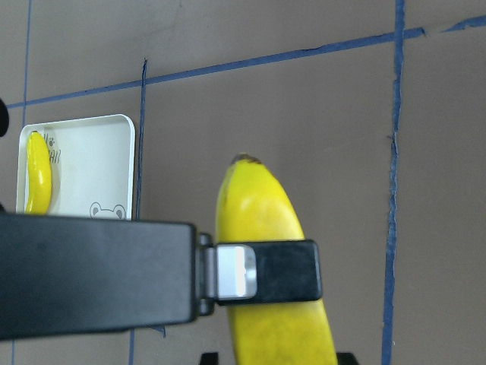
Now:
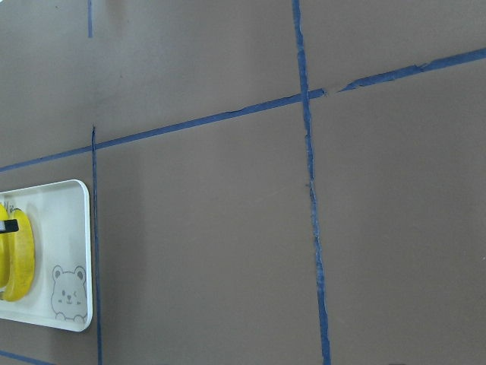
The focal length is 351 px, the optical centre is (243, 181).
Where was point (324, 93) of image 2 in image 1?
[424, 32]
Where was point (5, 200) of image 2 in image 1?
[45, 132]
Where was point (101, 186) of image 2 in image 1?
[148, 124]
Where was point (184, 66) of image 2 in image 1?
out of view
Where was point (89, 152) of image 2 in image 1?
[139, 87]
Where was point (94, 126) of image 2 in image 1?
[146, 59]
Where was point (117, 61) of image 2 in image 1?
out of view
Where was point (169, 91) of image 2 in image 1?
[235, 24]
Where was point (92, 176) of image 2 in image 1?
[139, 112]
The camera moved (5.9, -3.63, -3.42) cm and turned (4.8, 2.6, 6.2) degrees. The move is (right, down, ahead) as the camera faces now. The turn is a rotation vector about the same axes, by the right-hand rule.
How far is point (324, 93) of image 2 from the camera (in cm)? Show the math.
Same point in image 1: (424, 32)
Lens distortion: small
With the camera's turn undone = (424, 32) rotated by (-4.8, -2.6, -6.2) degrees = (384, 52)
Disparity in x = 384 - 324 = 60 px
Pixels from centre = 384 - 243 = 141 px
Depth = (focal length * move right - pixels from centre * move ahead) / disparity = (351 * 5.9 - 141 * (-3.42)) / 60 = (2070.9 - (-482.22)) / 60 = 2553.12 / 60 = 42.6 cm
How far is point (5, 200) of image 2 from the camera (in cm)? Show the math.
Same point in image 1: (45, 132)
Lens distortion: small
With the camera's turn undone = (45, 132) rotated by (-4.8, -2.6, -6.2) degrees = (22, 184)
Disparity in x = 22 - 5 = 17 px
Pixels from centre = 22 - 243 = -221 px
Depth = (focal length * move right - pixels from centre * move ahead) / disparity = (351 * 5.9 - (-221) * (-3.42)) / 17 = (2070.9 - 755.82) / 17 = 1315.08 / 17 = 77.4 cm
